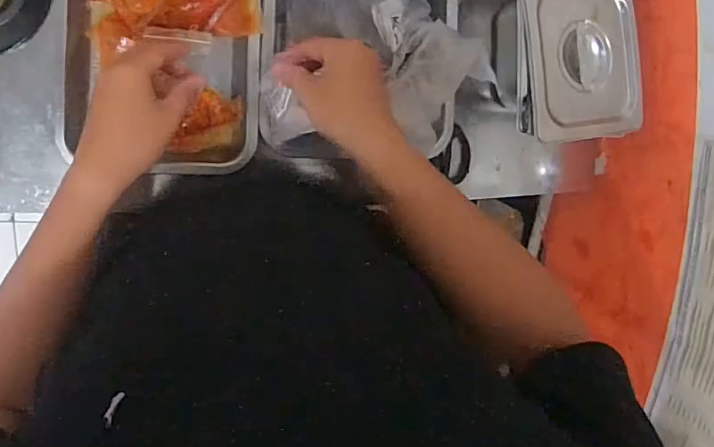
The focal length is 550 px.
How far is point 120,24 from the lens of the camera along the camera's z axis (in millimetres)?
497

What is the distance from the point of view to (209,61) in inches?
21.52

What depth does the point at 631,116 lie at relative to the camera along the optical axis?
1.910 ft

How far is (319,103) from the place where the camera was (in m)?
0.440

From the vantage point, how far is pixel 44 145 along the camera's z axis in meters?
0.522

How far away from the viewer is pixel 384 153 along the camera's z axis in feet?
1.387

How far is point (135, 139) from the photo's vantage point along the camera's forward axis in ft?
1.230

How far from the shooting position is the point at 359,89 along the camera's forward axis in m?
0.441
